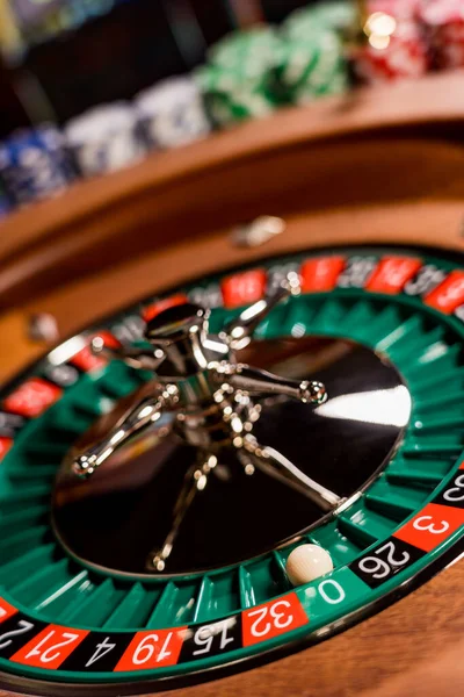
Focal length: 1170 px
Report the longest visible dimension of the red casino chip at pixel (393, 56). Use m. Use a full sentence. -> The actual length of the red casino chip at pixel (393, 56) is close to 0.042m.
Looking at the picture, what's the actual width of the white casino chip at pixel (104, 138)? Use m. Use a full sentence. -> The white casino chip at pixel (104, 138) measures 0.039m across.
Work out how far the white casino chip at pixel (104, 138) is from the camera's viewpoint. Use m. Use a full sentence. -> Looking through the camera, the white casino chip at pixel (104, 138) is about 0.706m away.
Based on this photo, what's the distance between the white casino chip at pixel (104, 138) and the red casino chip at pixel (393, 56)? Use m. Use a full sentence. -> A straight line from the white casino chip at pixel (104, 138) to the red casino chip at pixel (393, 56) would be 0.182m long.
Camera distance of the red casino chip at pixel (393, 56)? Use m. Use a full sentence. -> In camera coordinates, the red casino chip at pixel (393, 56) has a depth of 0.637m.
